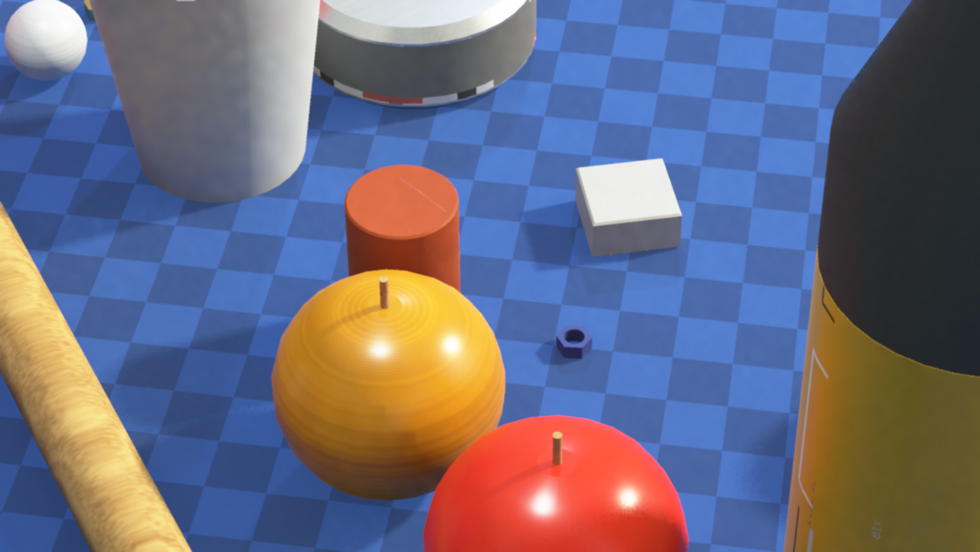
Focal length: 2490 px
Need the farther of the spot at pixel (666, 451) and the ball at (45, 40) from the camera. The ball at (45, 40)
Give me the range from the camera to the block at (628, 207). Approx. 801 mm
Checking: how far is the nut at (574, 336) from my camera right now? Approx. 775 mm
